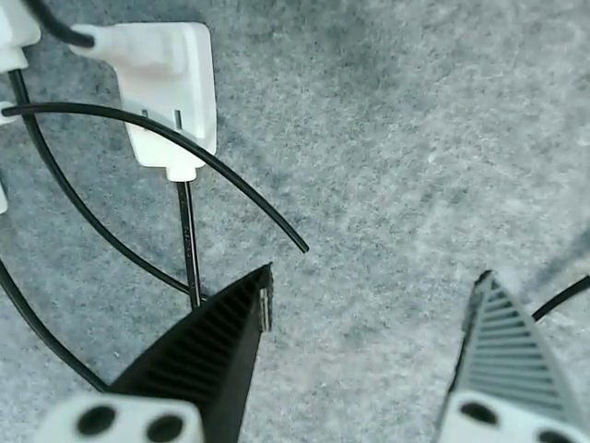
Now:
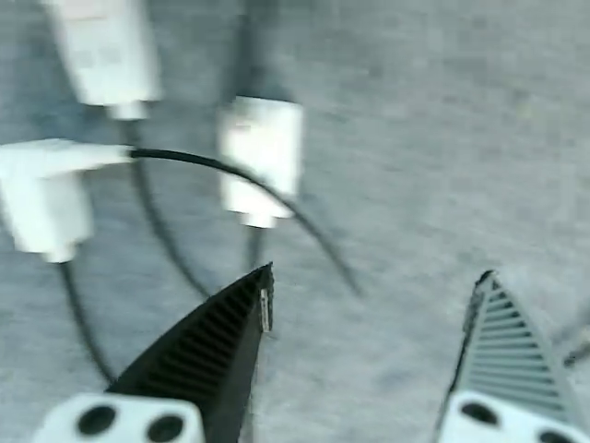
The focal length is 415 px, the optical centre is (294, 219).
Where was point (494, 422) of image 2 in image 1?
on the gripper
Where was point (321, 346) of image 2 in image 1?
hidden
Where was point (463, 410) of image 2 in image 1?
on the gripper
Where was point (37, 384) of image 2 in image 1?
out of view
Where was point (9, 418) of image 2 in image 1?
out of view
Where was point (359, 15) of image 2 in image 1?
out of view
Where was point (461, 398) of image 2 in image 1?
on the gripper
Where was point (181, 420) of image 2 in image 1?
on the gripper
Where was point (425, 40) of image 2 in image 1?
out of view
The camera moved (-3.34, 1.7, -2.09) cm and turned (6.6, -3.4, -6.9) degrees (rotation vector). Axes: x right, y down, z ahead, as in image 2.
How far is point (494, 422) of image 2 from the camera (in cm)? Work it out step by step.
Match in image 1: it moves with the camera, so can't triangulate
Estimated depth ≈ 7.3 cm
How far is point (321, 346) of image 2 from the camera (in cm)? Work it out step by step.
Match in image 1: hidden, so can't triangulate
Estimated depth ≈ 23.0 cm
